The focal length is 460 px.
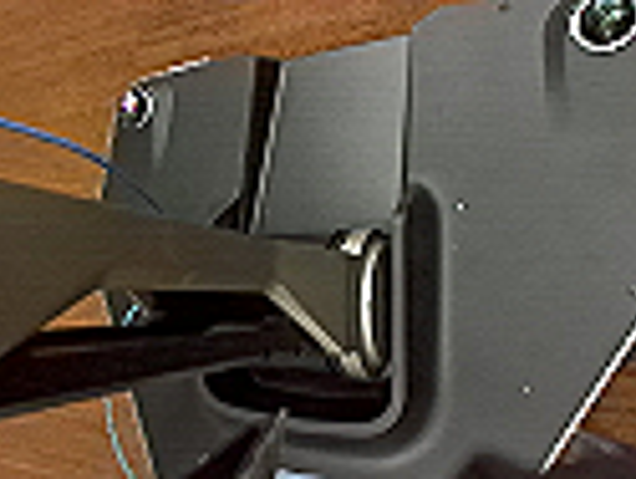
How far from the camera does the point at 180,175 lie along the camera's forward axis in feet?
1.840

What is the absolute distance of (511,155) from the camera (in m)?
0.388

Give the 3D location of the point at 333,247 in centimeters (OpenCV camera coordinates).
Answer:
(1.2, 0.6, 35.2)

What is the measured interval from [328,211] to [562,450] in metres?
0.300

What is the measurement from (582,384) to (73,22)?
3.907 feet

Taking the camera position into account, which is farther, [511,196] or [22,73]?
[22,73]

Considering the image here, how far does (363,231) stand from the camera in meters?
0.363

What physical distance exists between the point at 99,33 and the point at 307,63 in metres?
0.682

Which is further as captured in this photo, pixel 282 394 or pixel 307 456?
pixel 282 394

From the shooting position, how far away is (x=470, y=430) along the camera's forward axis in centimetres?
35.6

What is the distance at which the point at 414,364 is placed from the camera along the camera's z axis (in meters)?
0.377

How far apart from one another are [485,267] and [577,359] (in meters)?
0.097

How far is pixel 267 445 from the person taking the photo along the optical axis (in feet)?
0.377

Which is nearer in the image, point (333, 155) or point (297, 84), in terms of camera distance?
point (333, 155)

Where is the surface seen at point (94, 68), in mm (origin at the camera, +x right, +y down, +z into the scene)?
(-487, -374, 1049)

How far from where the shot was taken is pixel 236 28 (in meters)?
0.864

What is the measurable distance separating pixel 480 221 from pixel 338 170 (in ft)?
0.568

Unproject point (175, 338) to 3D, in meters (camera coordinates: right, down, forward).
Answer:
(-0.068, 0.048, 0.229)

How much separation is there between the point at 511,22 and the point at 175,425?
1.701 feet

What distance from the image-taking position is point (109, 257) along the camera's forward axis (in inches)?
7.01

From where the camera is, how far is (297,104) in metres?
0.555

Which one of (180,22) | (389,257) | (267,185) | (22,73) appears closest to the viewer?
(389,257)

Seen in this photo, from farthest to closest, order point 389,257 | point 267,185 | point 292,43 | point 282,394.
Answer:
point 292,43 → point 267,185 → point 282,394 → point 389,257
